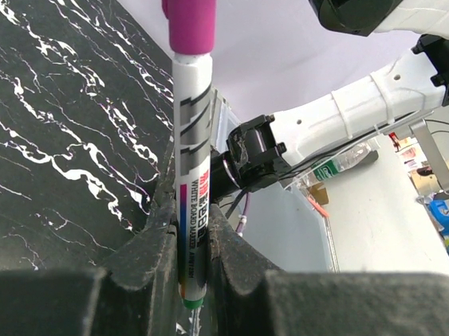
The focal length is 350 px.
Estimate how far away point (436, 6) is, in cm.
26.3
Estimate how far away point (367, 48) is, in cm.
66.5
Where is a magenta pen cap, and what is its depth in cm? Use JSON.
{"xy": [189, 13], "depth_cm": 7.6}
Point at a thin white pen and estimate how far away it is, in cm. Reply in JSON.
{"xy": [193, 164], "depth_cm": 9.9}
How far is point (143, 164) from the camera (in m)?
0.46
